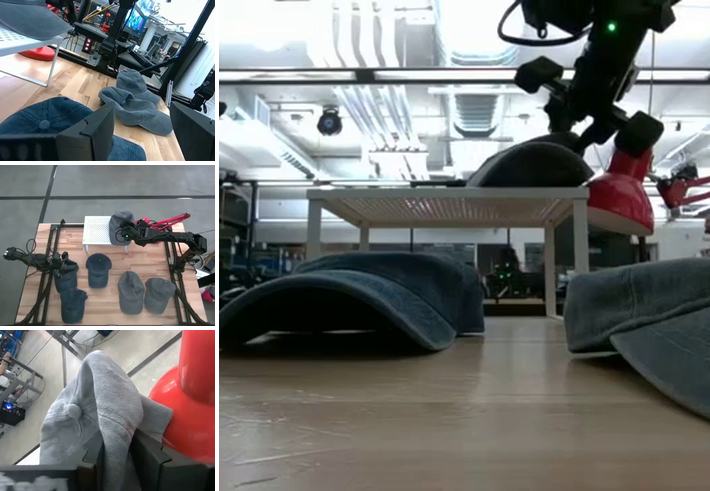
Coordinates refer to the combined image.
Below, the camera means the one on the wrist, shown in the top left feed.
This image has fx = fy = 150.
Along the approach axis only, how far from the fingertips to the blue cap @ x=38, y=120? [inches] roughly 5.0 inches
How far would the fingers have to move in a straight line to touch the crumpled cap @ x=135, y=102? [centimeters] roughly 41.3 centimeters
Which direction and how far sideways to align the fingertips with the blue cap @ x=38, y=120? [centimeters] 17.8 centimeters left
